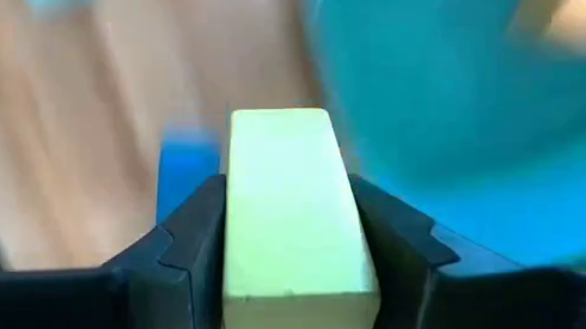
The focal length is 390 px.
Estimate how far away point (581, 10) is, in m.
0.169
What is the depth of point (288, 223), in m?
0.081
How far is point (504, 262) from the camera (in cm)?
6.0
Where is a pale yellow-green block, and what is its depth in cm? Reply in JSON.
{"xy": [299, 273], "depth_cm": 7.2}
